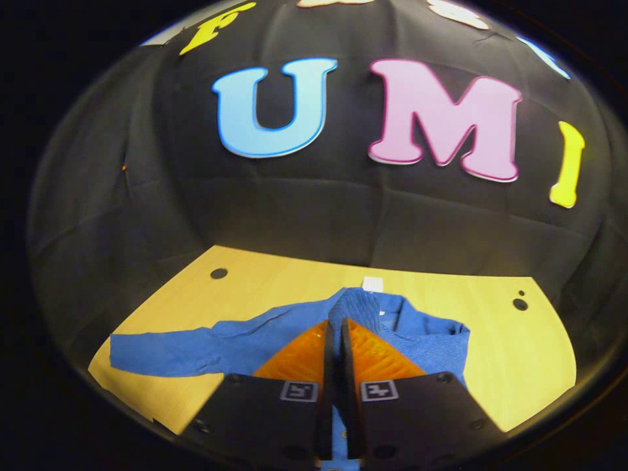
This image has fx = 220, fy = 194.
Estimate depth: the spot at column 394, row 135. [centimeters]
Looks like 39 cm.

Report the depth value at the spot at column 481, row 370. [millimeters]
Approximately 208 mm.

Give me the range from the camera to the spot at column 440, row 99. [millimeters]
Roughly 300 mm from the viewpoint.

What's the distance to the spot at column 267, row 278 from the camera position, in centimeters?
Its depth is about 55 cm.

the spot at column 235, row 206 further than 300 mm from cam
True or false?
true

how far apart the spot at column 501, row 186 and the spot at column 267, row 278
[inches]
Around 26 in, point to point.

